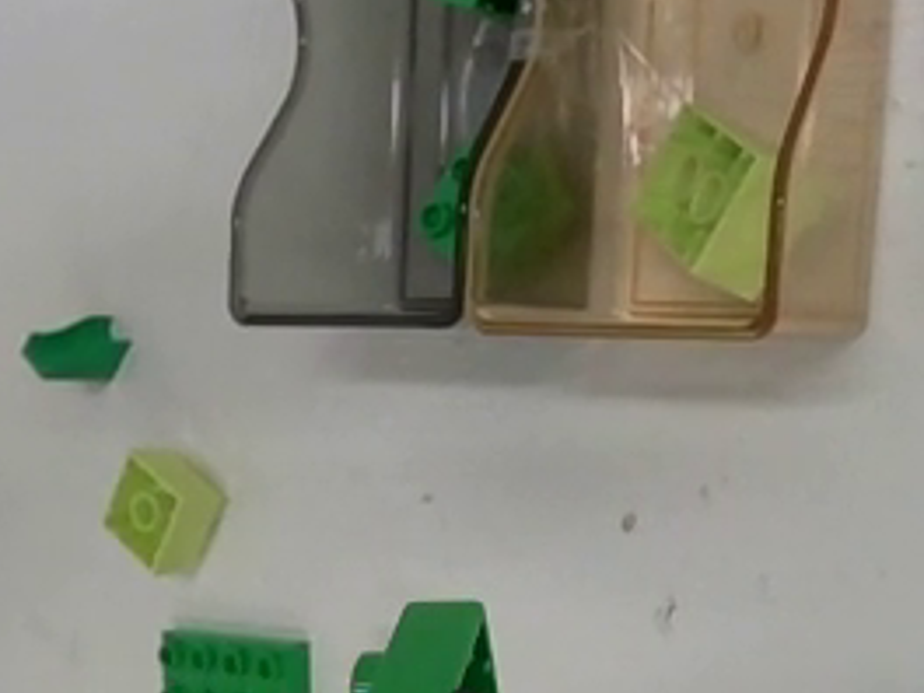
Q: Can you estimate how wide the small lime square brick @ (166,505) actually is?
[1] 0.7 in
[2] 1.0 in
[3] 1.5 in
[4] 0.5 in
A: 3
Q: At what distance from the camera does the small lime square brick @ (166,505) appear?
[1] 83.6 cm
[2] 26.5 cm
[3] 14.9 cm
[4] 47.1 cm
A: 4
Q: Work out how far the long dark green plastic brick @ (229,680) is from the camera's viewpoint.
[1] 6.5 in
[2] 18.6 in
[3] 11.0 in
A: 2
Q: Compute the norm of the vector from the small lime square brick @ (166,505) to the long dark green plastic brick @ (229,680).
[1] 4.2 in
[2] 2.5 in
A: 2
